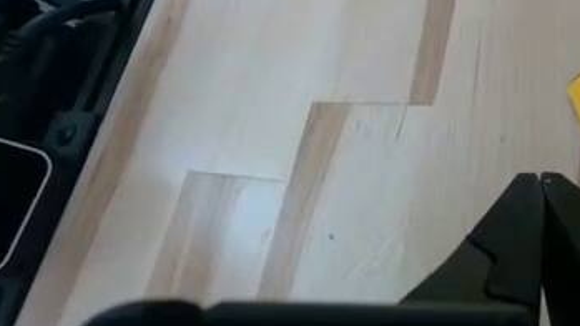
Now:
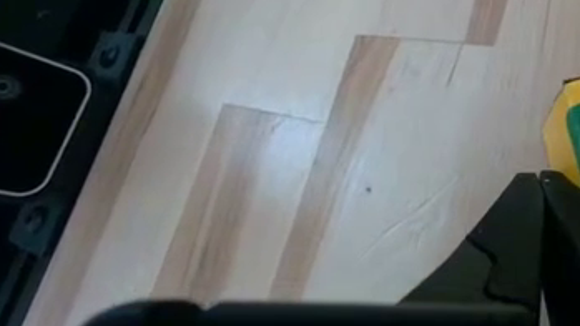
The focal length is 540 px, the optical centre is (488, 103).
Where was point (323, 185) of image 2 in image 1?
[289, 237]
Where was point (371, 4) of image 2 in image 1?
[324, 74]
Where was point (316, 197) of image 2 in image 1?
[283, 248]
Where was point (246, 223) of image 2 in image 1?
[217, 279]
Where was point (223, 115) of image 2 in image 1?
[188, 181]
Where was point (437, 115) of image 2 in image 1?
[389, 167]
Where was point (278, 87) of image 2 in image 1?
[241, 152]
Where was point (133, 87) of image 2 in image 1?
[93, 162]
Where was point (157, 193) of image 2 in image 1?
[123, 261]
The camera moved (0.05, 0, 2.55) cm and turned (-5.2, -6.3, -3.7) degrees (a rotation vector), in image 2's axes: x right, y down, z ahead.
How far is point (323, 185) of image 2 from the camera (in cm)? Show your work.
Match in image 1: (289, 237)
Lens distortion: small
With the camera's turn undone = (289, 237) rotated by (5.2, 6.3, 3.7) degrees = (351, 172)
Disparity in x = 351 - 323 = 28 px
Pixels from centre = 351 - 488 = -137 px
Depth = (focal length · move right - pixels from centre · move ahead) / disparity = (540 · 0.05 - (-137) · 2.55) / 28 = (27 - (-349.35)) / 28 = 376.35 / 28 = 13.4 cm
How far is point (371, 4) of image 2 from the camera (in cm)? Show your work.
Match in image 1: (324, 74)
Lens distortion: small
With the camera's turn undone = (324, 74) rotated by (5.2, 6.3, 3.7) degrees = (389, 17)
Disparity in x = 389 - 371 = 18 px
Pixels from centre = 389 - 488 = -99 px
Depth = (focal length · move right - pixels from centre · move ahead) / disparity = (540 · 0.05 - (-99) · 2.55) / 18 = (27 - (-252.45)) / 18 = 279.45 / 18 = 15.5 cm
